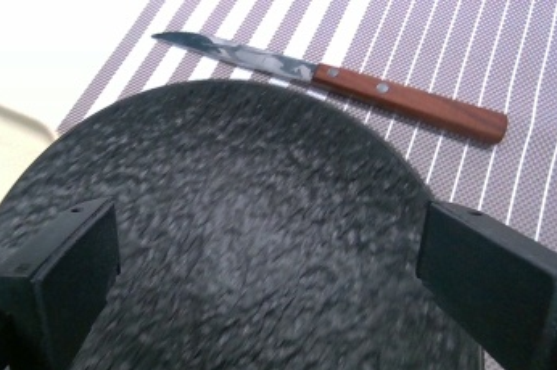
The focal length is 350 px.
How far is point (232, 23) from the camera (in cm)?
22.4
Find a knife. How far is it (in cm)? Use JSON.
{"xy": [345, 76], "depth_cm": 18.8}
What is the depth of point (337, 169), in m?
0.16
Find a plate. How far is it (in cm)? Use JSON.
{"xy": [232, 242], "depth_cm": 16.0}
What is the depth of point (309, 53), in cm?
20.9
